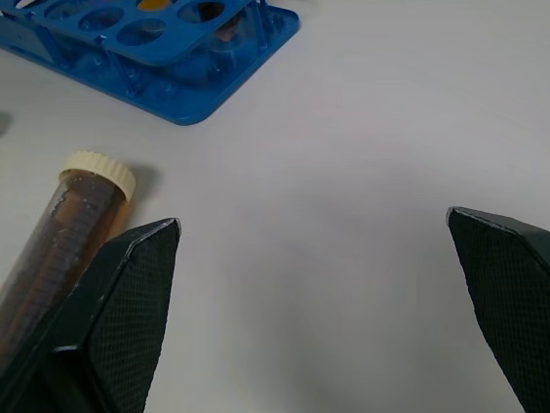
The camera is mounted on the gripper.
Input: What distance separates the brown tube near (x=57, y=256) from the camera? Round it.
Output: About 0.17 m.
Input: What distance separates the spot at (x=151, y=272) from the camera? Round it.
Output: About 0.08 m.
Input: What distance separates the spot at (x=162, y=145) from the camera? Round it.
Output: About 0.24 m.
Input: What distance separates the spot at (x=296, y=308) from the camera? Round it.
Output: About 0.16 m.
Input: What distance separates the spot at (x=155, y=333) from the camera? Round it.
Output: About 0.08 m.
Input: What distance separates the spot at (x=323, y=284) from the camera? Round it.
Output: About 0.17 m.
